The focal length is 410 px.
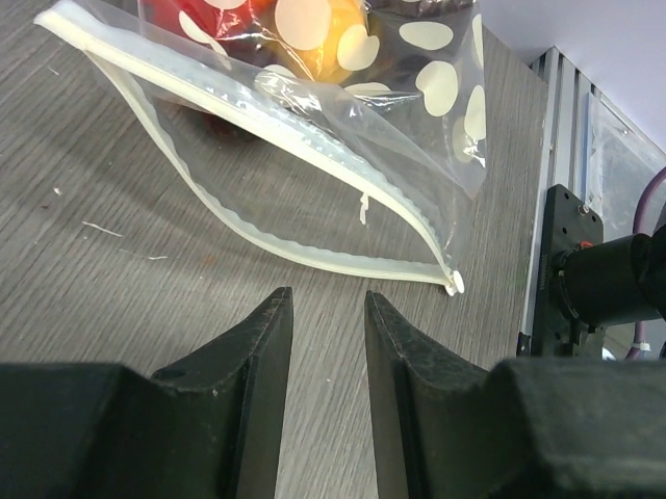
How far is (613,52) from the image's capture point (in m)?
0.469

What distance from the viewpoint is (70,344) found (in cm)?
16.6

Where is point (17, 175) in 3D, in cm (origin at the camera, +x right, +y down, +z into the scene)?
(-13.7, -3.3, 17.5)

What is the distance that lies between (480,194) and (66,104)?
0.920 feet

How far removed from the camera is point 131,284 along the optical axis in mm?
184

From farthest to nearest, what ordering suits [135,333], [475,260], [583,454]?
1. [475,260]
2. [135,333]
3. [583,454]

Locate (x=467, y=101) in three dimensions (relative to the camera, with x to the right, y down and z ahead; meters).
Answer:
(0.075, -0.084, 0.227)

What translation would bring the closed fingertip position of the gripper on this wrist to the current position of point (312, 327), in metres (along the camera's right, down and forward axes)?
(-0.009, 0.024, 0.072)

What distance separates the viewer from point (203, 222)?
0.687 feet

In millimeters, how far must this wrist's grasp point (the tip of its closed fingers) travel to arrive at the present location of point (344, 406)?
94

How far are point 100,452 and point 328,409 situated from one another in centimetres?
19.1

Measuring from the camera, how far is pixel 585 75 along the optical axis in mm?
498

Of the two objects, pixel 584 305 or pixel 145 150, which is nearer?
pixel 145 150

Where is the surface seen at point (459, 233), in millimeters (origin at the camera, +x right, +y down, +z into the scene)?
(92, -13, 299)

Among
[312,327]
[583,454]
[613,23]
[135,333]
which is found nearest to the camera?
[583,454]

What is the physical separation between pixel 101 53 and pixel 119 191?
8.7 cm

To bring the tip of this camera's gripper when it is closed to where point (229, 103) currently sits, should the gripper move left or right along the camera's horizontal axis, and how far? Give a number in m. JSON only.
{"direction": "left", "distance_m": 0.030}

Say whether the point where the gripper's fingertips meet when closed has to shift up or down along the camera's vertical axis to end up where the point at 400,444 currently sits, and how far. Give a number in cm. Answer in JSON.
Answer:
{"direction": "down", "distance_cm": 1.7}

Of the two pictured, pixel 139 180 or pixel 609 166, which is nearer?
pixel 139 180

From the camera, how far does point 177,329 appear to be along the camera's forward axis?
18.8 centimetres

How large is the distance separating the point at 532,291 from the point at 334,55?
0.764 ft

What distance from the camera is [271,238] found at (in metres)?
0.209

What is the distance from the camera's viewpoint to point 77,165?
0.188 m

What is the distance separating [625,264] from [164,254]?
29.5 centimetres

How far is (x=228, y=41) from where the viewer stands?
0.638ft

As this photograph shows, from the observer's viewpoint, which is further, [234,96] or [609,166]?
[609,166]

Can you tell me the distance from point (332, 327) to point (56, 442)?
0.200 m
